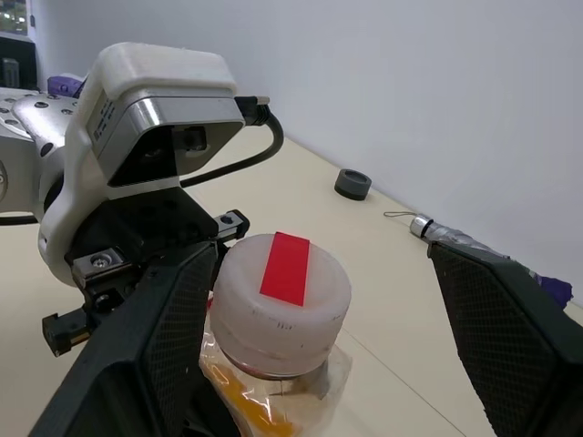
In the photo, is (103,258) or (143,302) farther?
(103,258)

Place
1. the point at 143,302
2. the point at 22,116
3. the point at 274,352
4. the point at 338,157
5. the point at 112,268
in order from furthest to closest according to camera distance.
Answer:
the point at 338,157
the point at 22,116
the point at 112,268
the point at 274,352
the point at 143,302

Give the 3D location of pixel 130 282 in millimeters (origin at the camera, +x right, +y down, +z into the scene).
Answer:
(-59, 24, 136)

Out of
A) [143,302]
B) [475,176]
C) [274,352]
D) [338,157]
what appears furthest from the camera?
[338,157]

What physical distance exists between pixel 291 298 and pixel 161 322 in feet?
0.15

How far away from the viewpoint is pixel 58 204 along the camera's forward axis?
5.77 inches

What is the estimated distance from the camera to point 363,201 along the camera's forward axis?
0.66 m

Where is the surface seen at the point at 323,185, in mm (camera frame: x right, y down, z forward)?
(70, -64, 674)

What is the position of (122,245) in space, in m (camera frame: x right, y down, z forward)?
(-0.063, 0.010, 0.138)

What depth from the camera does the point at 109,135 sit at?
11.3 cm

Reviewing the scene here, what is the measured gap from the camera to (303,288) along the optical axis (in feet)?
0.36

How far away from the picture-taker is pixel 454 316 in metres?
0.09

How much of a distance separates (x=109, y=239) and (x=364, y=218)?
1.649ft

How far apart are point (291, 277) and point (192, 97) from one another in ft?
0.22

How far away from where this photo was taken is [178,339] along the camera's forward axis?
73 mm

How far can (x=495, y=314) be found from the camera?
0.238 feet

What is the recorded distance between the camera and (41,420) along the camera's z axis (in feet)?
0.17

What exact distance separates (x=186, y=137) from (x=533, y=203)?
60.6cm

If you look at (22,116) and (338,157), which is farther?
(338,157)

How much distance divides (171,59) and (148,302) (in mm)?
83

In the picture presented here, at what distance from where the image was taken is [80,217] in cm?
14.7

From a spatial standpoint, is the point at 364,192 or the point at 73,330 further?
the point at 364,192

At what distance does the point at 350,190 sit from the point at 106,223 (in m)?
0.54
